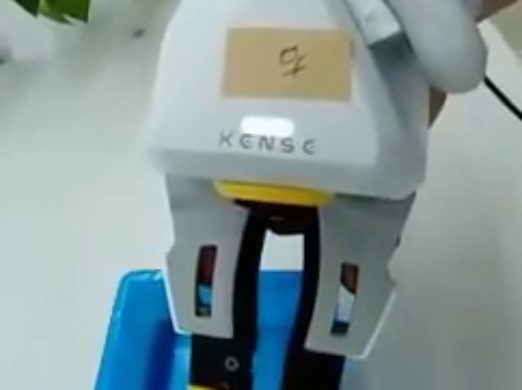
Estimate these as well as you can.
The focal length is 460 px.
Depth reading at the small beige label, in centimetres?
Approximately 8.8 centimeters.
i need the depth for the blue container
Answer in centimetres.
Approximately 26.0 centimeters.
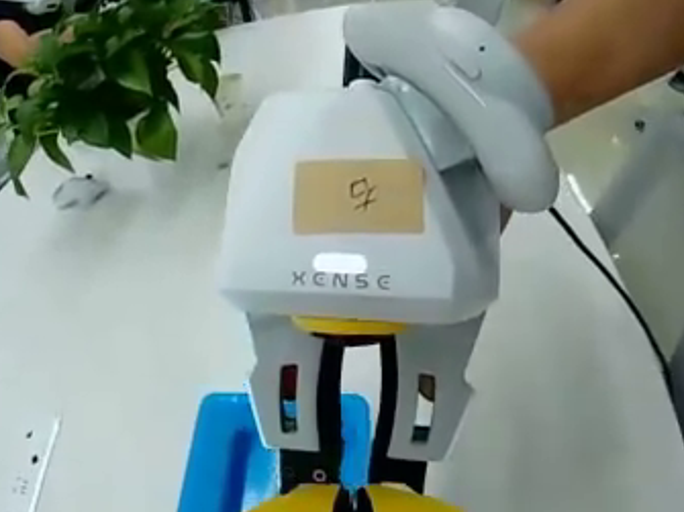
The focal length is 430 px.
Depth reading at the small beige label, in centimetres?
Approximately 8.2 centimeters.
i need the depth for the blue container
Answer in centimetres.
Approximately 30.3 centimeters.
